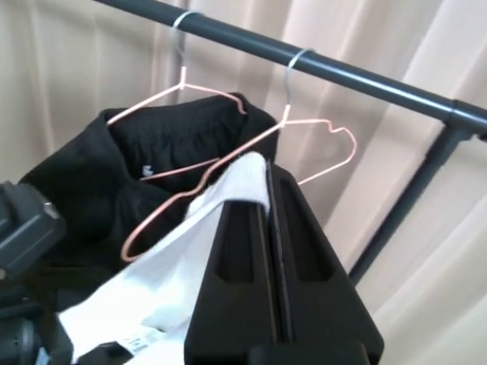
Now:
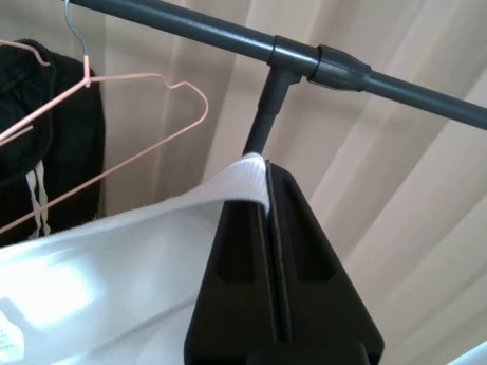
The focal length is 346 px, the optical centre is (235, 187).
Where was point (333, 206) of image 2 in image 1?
[463, 260]
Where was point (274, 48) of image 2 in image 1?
[453, 110]
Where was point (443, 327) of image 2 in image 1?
out of view
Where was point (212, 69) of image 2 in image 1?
[362, 117]
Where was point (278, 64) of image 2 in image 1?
[454, 123]
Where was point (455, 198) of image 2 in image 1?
out of view
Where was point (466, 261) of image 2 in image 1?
out of view
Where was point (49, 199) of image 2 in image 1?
hidden
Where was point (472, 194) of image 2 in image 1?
out of view
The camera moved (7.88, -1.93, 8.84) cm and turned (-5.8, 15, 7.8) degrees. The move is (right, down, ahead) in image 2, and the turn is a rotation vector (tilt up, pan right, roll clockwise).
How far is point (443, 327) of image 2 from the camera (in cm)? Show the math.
Same point in image 1: out of view, so can't triangulate
Depth ≈ 100.2 cm
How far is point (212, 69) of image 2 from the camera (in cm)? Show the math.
Same point in image 1: (362, 117)
Lens distortion: small
With the camera's turn undone = (362, 117) rotated by (5.8, -15, -7.8) degrees = (256, 74)
Shift in x = 256 − 212 = 44 px
Pixels from centre = 256 − 235 = 21 px
Depth = (focal length × move right − pixels from centre × move ahead) ÷ shift = (346 × 7.88 − 21 × 8.84) ÷ 44 = (2726.48 − 185.64) ÷ 44 = 2540.84 ÷ 44 = 57.7 cm
